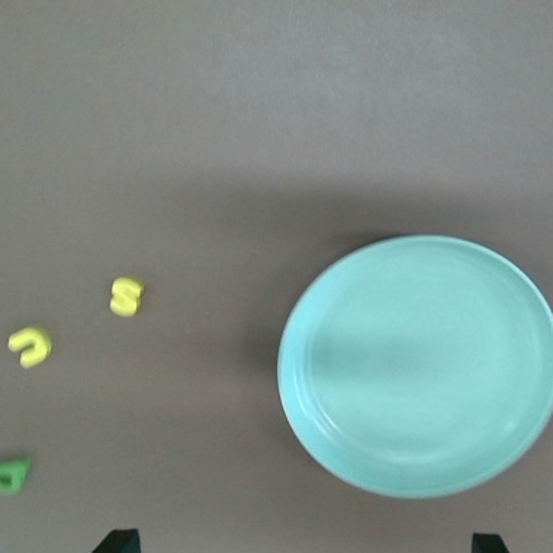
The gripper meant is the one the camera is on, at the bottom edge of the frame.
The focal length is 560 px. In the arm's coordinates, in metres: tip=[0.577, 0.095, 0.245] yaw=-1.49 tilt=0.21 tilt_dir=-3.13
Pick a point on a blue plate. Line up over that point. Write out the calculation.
Blue plate: at (421, 351)
Where the gripper would land: (334, 316)
Offset right in the picture ≈ 0.063 m
Offset up in the picture ≈ -0.028 m
Picture right, in the arm's axes = (cos(yaw), sin(yaw)) = (cos(-1.49), sin(-1.49)) = (0.081, -0.997)
Picture up, in the arm's axes = (-sin(yaw), cos(yaw)) = (0.997, 0.081)
Move = offset right × picture right + offset up × picture up = 0.063 × (0.081, -0.997) + (-0.028) × (0.997, 0.081) = (-0.023, -0.065) m
Target = tip + move = (0.577, 0.095) + (-0.023, -0.065) = (0.554, 0.030) m
Length of the move = √((-0.023)² + (-0.065)²) = 0.069 m
Lined up before moving (within 0.02 m)? 0.069 ≥ 0.02, so no
